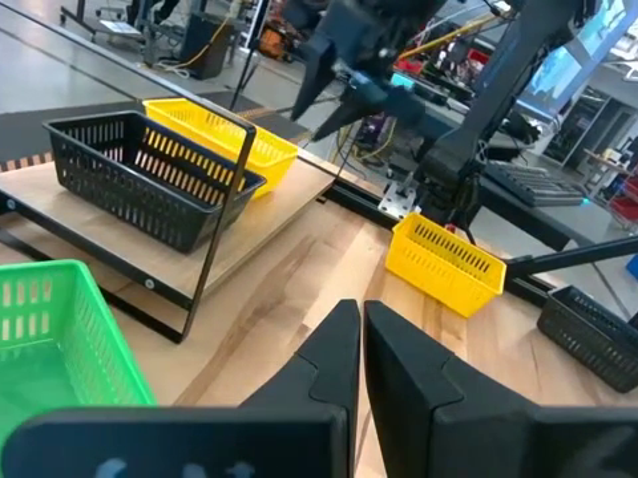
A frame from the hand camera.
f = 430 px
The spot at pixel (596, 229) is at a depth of 111cm.
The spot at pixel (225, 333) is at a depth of 37cm.
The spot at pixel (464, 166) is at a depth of 63cm.
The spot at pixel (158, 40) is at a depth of 419cm.
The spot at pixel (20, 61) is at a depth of 305cm.
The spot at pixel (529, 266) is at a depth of 68cm.
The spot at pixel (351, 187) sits 76cm from the camera.
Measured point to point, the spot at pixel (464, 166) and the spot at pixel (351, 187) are 20cm apart.
